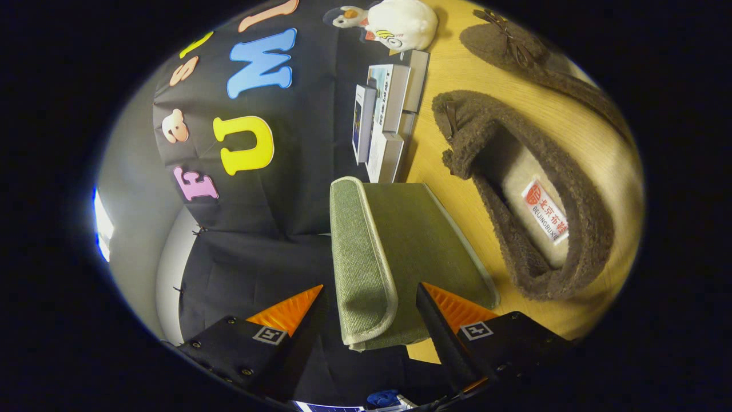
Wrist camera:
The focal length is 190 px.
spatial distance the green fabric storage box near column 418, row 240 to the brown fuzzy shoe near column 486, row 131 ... 6.7 inches
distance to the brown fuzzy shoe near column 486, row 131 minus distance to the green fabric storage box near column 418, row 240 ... -5.3 inches
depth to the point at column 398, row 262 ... 7.9 inches
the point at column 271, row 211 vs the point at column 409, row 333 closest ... the point at column 409, row 333
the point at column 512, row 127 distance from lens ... 3.2 inches
